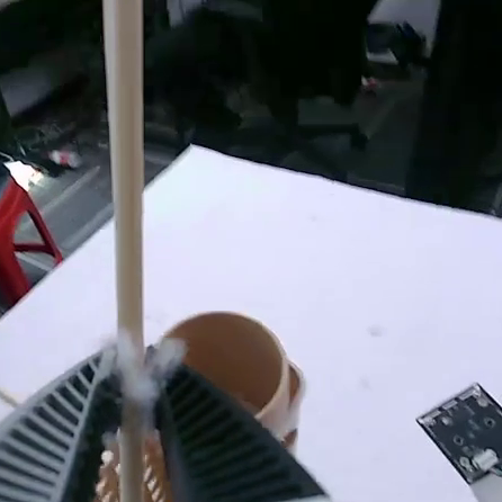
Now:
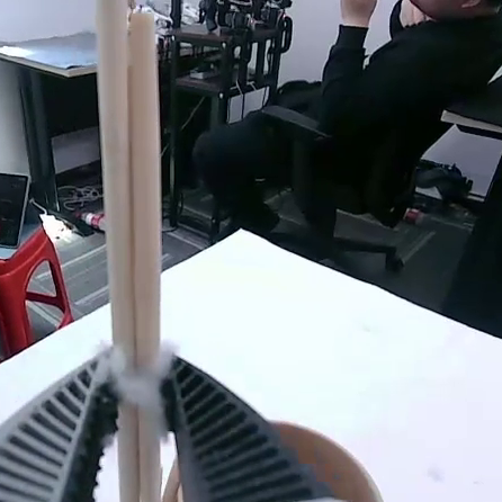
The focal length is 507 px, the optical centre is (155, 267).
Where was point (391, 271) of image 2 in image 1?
[356, 150]
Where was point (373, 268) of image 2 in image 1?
[338, 150]
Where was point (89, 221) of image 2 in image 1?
[57, 160]
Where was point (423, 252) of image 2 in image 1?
[386, 121]
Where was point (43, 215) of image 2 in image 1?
[9, 163]
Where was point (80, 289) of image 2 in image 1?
[66, 229]
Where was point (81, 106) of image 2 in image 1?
[20, 40]
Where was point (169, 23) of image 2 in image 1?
out of view
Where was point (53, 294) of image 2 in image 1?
[40, 241]
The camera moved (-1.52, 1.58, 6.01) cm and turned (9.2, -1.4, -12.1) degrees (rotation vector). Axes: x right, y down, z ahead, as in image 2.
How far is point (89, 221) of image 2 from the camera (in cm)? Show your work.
Match in image 1: (57, 160)
Lens distortion: small
With the camera's turn undone = (57, 160) rotated by (-9.2, 1.4, 12.1) degrees = (87, 226)
Shift in y = 226 - 221 = 5 px, too small to triangulate
Depth ≈ 233.5 cm
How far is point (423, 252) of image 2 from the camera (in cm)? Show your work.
Match in image 1: (386, 121)
Lens distortion: small
With the camera's turn undone = (386, 121) rotated by (-9.2, 1.4, 12.1) degrees = (412, 256)
Shift in x = 412 - 423 = -11 px
Pixels from centre = 412 - 155 = 257 px
Depth = (focal length * move right - pixels from centre * move ahead) / shift = (507 * (-1.52) - 257 * 6.01) / (-11) = (-770.64 - 1544.57) / (-11) = -2315.21 / (-11) = 210.5 cm
